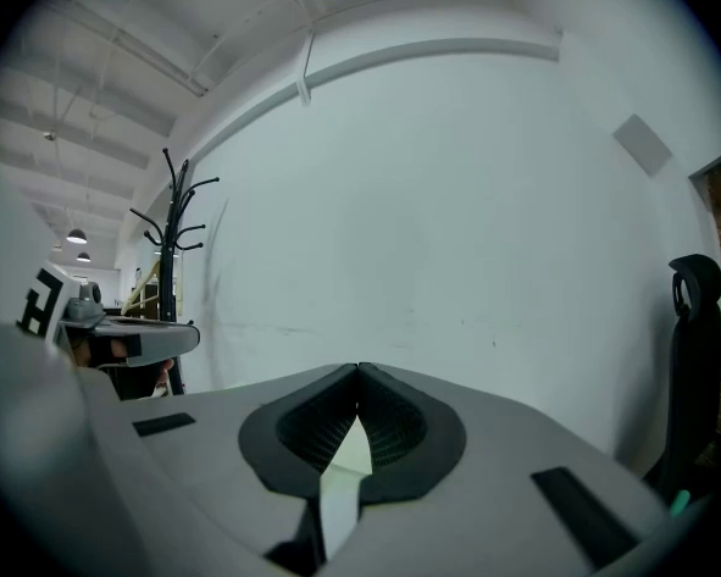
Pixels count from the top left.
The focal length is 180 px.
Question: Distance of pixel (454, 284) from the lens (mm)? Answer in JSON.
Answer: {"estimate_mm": 425}

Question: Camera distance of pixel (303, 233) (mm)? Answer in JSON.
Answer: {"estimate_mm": 569}

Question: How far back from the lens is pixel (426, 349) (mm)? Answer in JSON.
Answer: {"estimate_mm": 443}

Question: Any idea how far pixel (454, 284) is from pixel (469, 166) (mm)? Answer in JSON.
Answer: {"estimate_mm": 334}

